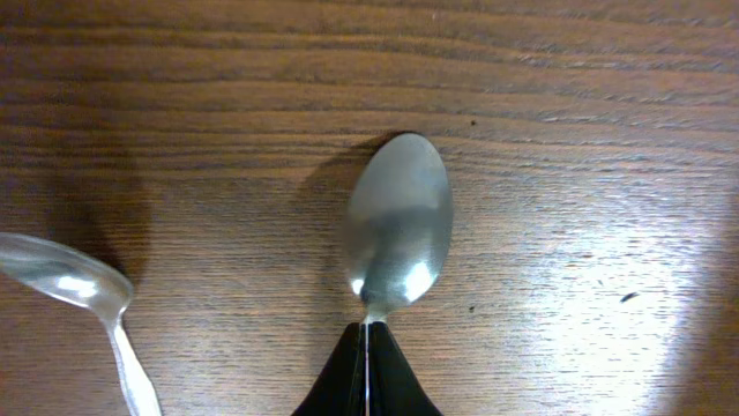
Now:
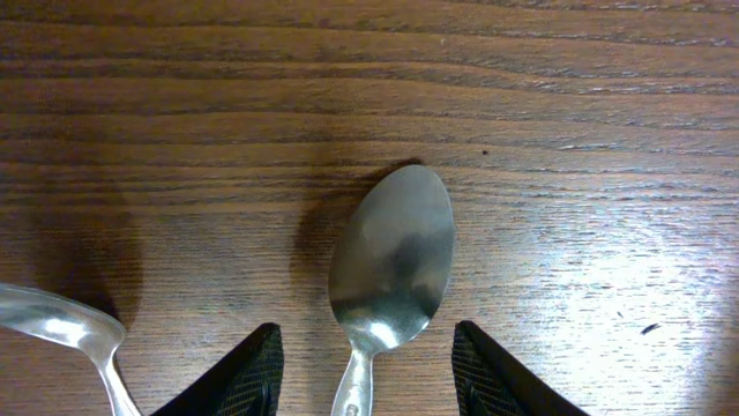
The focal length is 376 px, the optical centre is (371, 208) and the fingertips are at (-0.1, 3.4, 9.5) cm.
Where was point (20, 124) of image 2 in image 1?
[38, 90]
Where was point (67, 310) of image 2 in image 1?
[81, 267]
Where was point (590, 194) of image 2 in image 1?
[572, 165]
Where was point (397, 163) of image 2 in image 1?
[391, 132]
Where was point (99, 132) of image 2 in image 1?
[112, 99]
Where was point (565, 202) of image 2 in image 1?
[548, 173]
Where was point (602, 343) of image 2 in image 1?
[583, 311]
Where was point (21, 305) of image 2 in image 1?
[37, 260]
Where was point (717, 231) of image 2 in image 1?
[691, 203]
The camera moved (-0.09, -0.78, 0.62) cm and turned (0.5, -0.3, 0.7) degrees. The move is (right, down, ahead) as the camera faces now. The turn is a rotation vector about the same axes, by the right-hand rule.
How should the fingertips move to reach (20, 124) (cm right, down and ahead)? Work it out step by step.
Match in image 1: (38, 90)
Lens distortion: small
Without the rotation = (38, 90) rotated by (-0.5, 0.3, -0.7) degrees = (41, 98)
Shift in y = 98 - 124 = -26 px
Pixels from centre = 98 - 208 = -110 px
Depth = (focal length * move down - pixels from centre * move ahead) / shift = (376 * (-0.78) - (-110) * 0.62) / (-26) = (-293.28 - (-68.2)) / (-26) = -225.08 / (-26) = 8.7 cm
Right of the camera = (x - centre x) * depth / focal length = (20 - 371) * 8.7 / 376 = -8.1 cm
Down from the camera = (y - centre y) * depth / focal length = (124 - 208) * 8.7 / 376 = -1.9 cm
Offset = (right, down, depth) - fingertips = (-8.1, -1.9, 8.7) - (-0.1, 3.4, 9.5) = (-8.0, -5.3, -0.8) cm
Between the fingers? no
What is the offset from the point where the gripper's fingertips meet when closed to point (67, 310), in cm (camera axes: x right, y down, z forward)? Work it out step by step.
Match in image 1: (81, 267)
Lens distortion: small
Without the rotation = (81, 267) rotated by (-0.5, 0.3, -0.7) degrees = (84, 274)
Shift in y = 274 - 310 = -36 px
Pixels from centre = 274 - 208 = 66 px
Depth = (focal length * move down - pixels from centre * move ahead) / shift = (376 * (-0.78) - 66 * 0.62) / (-36) = (-293.28 - 40.92) / (-36) = -334.2 / (-36) = 9.3 cm
Right of the camera = (x - centre x) * depth / focal length = (67 - 371) * 9.3 / 376 = -7.5 cm
Down from the camera = (y - centre y) * depth / focal length = (310 - 208) * 9.3 / 376 = 2.5 cm
Offset = (right, down, depth) - fingertips = (-7.5, 2.5, 9.3) - (-0.1, 3.4, 9.5) = (-7.4, -0.9, -0.2) cm
Between the fingers? no
